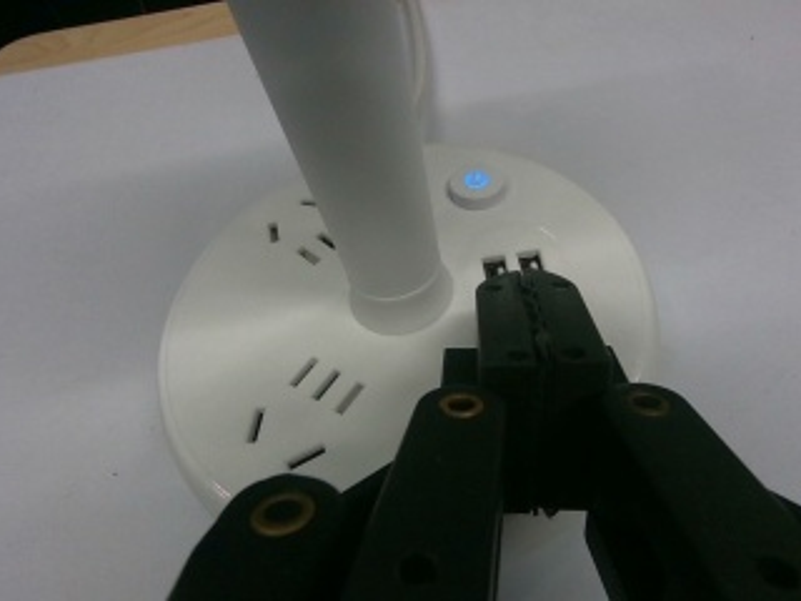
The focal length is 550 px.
The camera sees the small round button at (476, 181) at a depth of 6 in.
